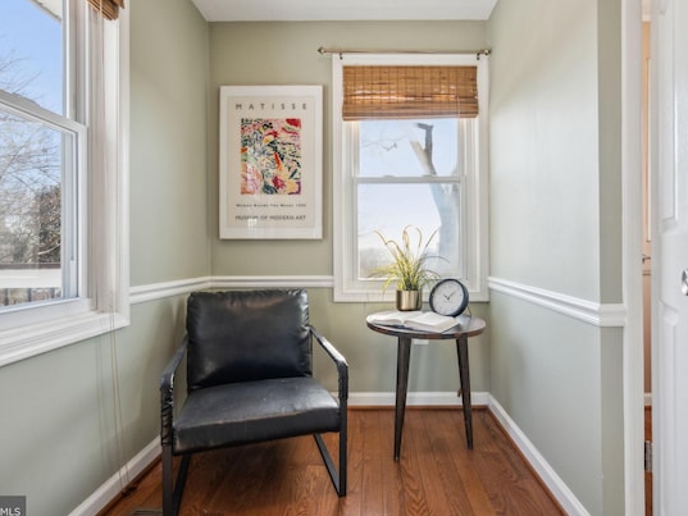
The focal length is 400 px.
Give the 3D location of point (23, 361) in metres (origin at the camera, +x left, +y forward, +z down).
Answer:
(0.99, 1.23, 0.32)

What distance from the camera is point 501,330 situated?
232cm

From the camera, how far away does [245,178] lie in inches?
99.6

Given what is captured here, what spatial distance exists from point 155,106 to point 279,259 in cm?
110

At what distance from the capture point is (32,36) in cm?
134

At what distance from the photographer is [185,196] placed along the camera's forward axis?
88.8 inches

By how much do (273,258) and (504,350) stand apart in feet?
4.95

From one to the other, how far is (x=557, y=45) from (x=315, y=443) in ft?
7.10

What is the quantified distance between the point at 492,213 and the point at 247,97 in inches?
67.5

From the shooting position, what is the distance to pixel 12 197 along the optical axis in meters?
1.29

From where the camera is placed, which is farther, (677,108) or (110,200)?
(110,200)

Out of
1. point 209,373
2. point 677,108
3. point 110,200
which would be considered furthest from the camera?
point 209,373

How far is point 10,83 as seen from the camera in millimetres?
1253

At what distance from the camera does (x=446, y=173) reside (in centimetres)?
258

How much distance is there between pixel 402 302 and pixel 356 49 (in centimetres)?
162

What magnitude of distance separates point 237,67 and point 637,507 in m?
2.90

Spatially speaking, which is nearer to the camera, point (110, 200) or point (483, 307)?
point (110, 200)

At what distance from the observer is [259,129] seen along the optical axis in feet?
8.27

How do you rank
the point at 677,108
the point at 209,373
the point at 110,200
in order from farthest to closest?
the point at 209,373 → the point at 110,200 → the point at 677,108

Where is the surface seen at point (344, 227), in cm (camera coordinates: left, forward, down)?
(0, 255, -20)

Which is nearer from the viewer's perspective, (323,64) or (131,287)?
(131,287)

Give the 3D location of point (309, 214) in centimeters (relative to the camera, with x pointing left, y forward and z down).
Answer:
(22, 253, -28)

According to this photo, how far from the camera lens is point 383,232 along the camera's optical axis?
2.59m
